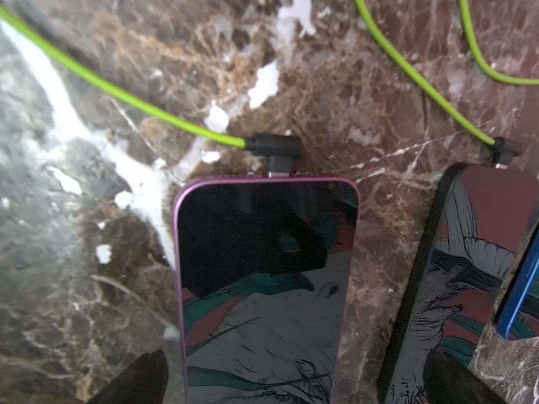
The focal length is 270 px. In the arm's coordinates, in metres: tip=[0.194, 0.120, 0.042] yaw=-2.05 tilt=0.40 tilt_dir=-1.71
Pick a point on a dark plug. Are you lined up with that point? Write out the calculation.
Dark plug: pixel (276, 152)
Spot straight below the gripper: (273, 322)
Gap right in the image ≈ 0.003 m
Gap up in the image ≈ 0.066 m
Image right, in the arm's axes = (cos(yaw), sin(yaw)) = (cos(-2.05), sin(-2.05)) = (-0.461, -0.887)
Image up, in the arm's axes = (-sin(yaw), cos(yaw)) = (0.887, -0.461)
Move = gap right × image right + gap up × image up = 0.003 × (-0.461, -0.887) + 0.066 × (0.887, -0.461) = (0.057, -0.033) m
Target = tip + move = (0.194, 0.120) + (0.057, -0.033) = (0.251, 0.087) m
Distance to move = √(0.057² + (-0.033)²) = 0.066 m
Lined up (within 0.02 m)? 0.066 ≥ 0.02, so no
